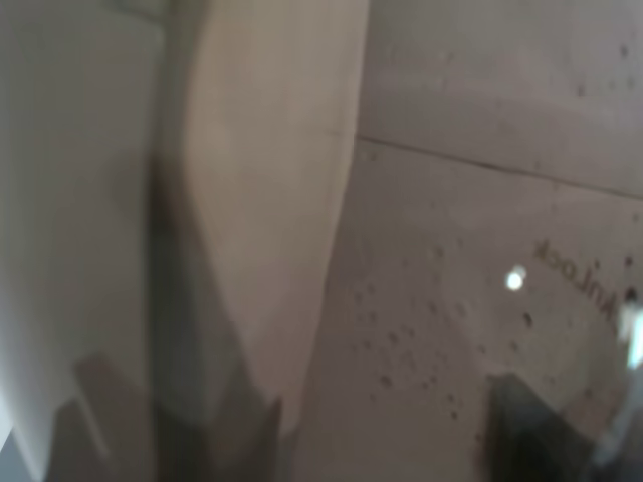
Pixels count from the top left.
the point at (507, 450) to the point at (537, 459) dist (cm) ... 1.3
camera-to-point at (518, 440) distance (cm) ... 9.8
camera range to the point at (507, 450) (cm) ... 10.4
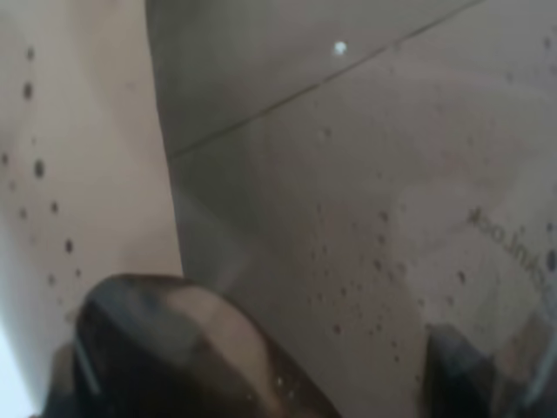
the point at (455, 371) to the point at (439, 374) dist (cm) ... 0.8
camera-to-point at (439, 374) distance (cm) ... 10.6
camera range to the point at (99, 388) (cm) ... 9.2
